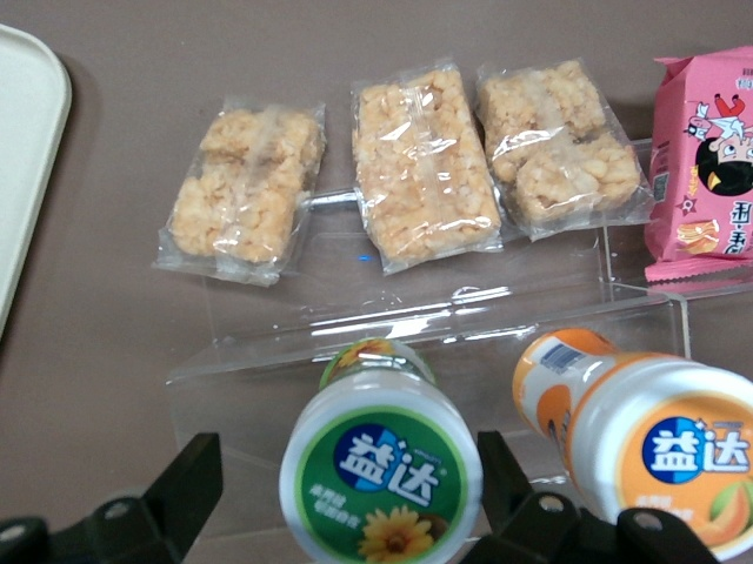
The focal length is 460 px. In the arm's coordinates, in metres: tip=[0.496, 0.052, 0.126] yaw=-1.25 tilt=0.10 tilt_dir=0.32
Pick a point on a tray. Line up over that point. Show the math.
Tray: pixel (35, 93)
Going straight down, the gripper lands at: (353, 438)
Offset right in the image ≈ -0.202 m
Offset up in the image ≈ 0.172 m
Image right, in the arm's axes = (cos(yaw), sin(yaw)) = (cos(-1.25), sin(-1.25)) = (0.315, -0.949)
Image up, in the arm's axes = (-sin(yaw), cos(yaw)) = (0.949, 0.315)
Move = offset right × image right + offset up × image up = -0.202 × (0.315, -0.949) + 0.172 × (0.949, 0.315) = (0.100, 0.246) m
Target = tip + move = (0.496, 0.052) + (0.100, 0.246) = (0.596, 0.298) m
Length of the move = √(0.100² + 0.246²) = 0.266 m
Lined up to begin with (within 0.02 m)? 0.266 ≥ 0.02, so no
